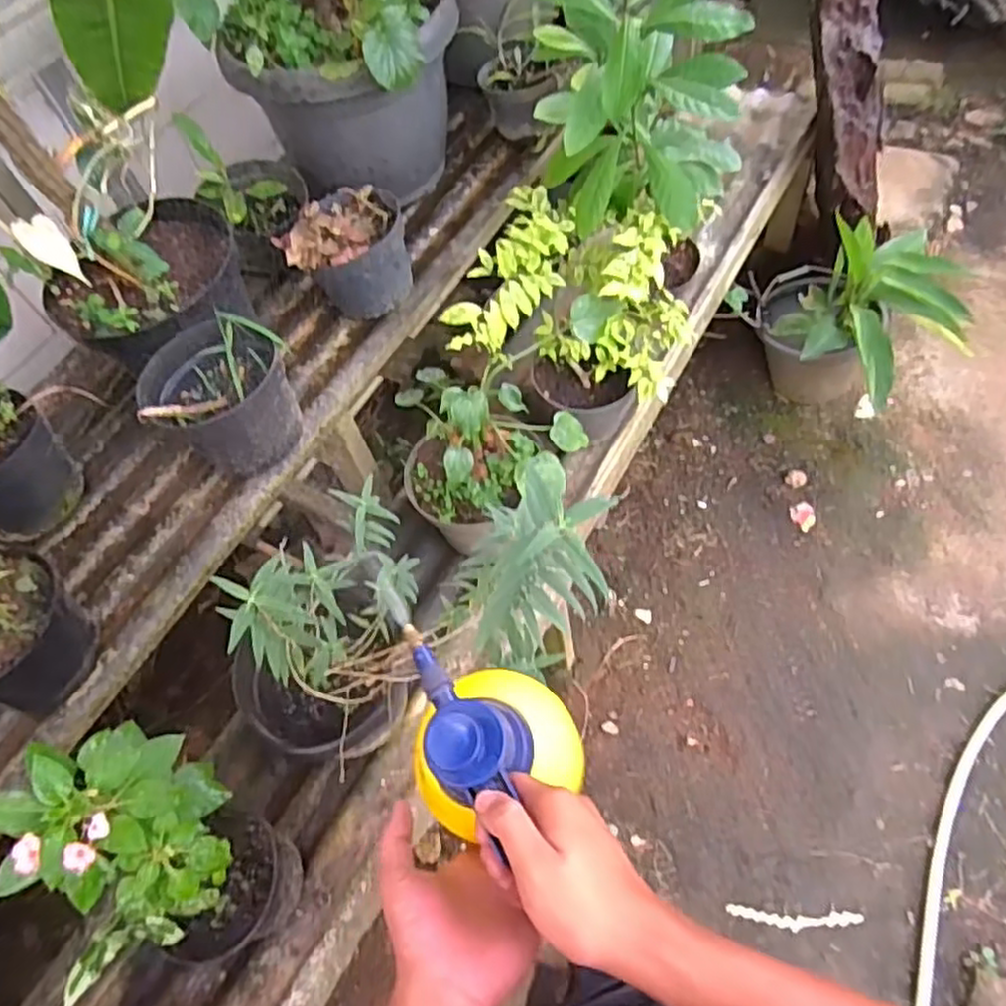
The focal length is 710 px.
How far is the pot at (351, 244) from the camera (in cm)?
112.7
